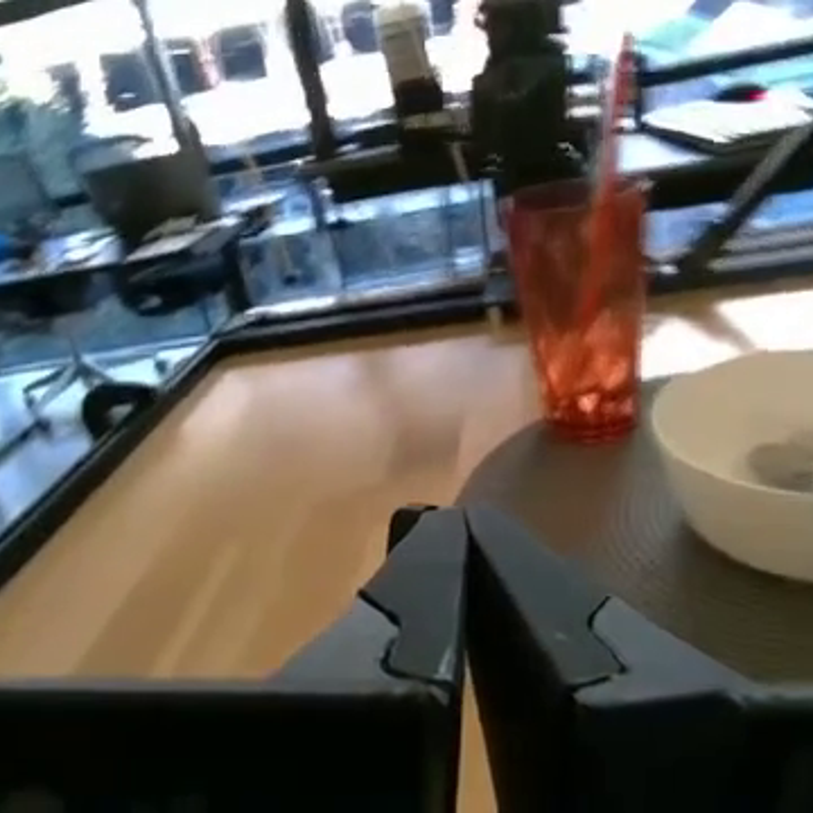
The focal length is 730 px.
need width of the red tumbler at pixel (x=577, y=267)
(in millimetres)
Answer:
approx. 73 millimetres
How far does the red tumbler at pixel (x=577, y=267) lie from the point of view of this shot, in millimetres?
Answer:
approx. 433 millimetres
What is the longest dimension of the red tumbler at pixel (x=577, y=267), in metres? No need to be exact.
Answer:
approx. 0.17 metres
